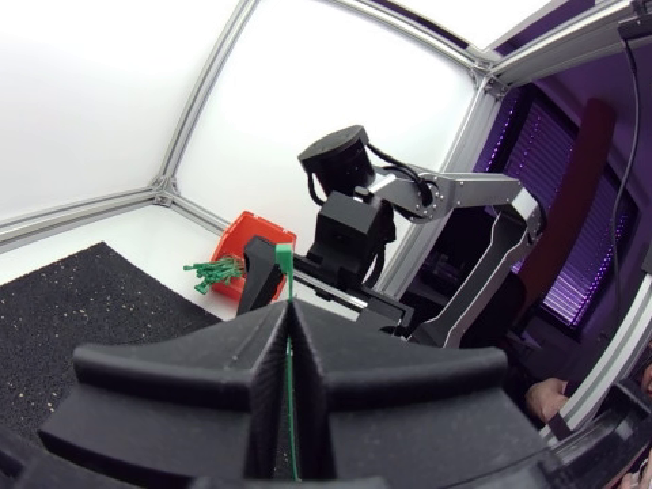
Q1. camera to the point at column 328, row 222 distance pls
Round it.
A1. About 9 inches.

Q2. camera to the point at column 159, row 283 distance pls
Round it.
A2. About 19 inches.

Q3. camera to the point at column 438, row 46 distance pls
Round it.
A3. About 26 inches.

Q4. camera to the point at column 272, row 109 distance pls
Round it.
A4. About 30 inches.

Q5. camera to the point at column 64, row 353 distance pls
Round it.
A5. About 10 inches.

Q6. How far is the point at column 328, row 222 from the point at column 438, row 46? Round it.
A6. About 29 inches.

